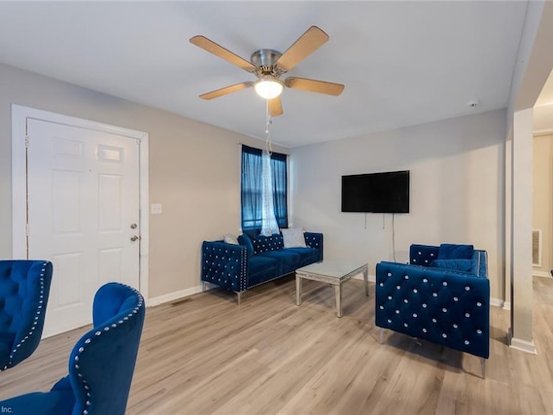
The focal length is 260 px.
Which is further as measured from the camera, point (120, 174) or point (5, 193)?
point (120, 174)

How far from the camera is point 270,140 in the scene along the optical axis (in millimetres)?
4907

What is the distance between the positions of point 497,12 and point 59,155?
3.90 m

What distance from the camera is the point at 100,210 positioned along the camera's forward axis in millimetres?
3026

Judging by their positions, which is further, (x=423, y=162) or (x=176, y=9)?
(x=423, y=162)

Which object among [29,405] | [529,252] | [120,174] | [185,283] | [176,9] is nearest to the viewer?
[29,405]

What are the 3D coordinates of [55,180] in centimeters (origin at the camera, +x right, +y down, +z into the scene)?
(-223, -28, 274)

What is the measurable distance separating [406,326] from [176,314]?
99.5 inches

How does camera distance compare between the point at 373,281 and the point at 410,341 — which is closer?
the point at 410,341

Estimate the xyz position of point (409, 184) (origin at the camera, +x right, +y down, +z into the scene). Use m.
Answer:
(2.10, -0.37, 3.93)

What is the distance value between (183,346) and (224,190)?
241cm

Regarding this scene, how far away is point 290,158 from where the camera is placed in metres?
5.50

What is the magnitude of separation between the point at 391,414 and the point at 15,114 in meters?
3.92

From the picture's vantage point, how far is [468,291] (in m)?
1.83

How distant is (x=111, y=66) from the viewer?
244cm

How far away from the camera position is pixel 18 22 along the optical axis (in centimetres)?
191

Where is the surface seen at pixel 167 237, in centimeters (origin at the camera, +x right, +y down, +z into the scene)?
(-146, 41, 357)

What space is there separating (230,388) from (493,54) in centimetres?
335

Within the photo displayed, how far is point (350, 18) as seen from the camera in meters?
1.72

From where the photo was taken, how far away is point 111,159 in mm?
3107

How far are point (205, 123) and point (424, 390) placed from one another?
13.1ft

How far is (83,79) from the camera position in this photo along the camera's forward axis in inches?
106

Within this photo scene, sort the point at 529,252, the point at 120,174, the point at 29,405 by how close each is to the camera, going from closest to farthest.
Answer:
the point at 29,405 < the point at 529,252 < the point at 120,174
